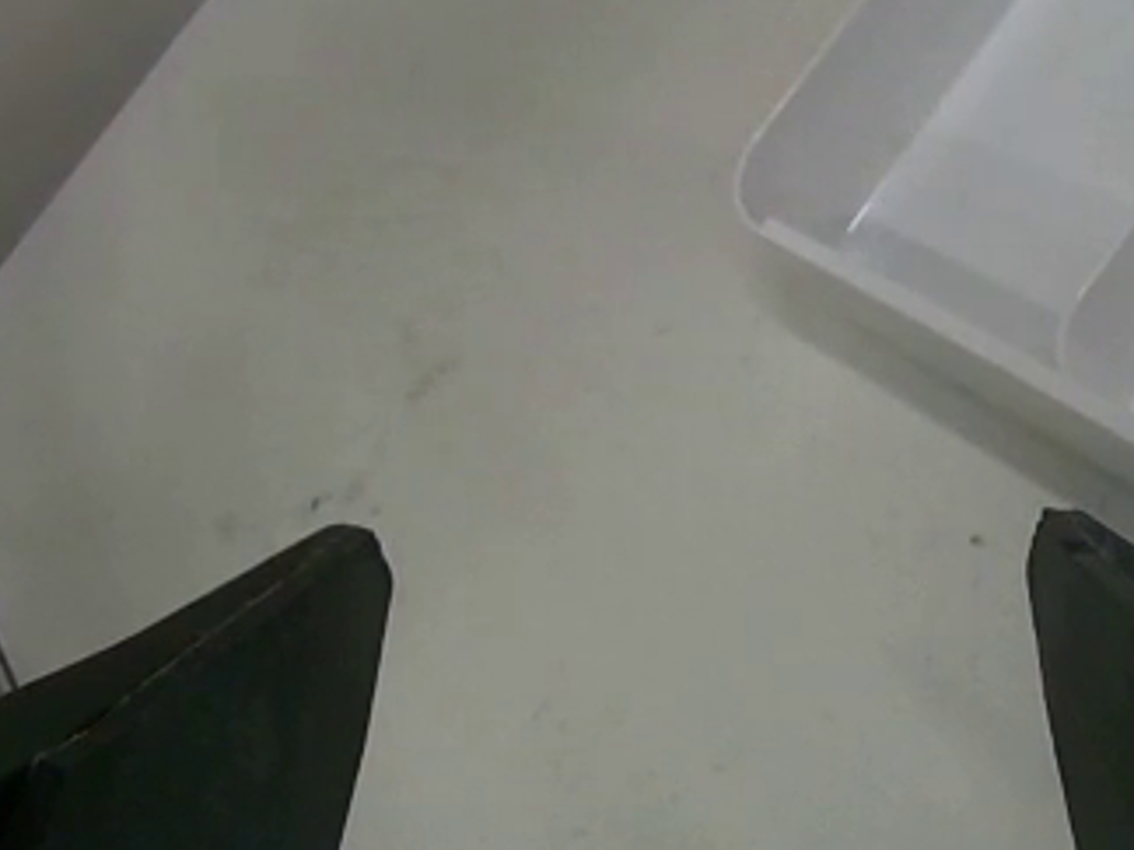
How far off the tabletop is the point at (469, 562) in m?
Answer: About 0.000 m.
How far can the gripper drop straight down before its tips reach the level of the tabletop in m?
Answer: About 0.133 m.
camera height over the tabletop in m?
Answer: About 0.250 m.
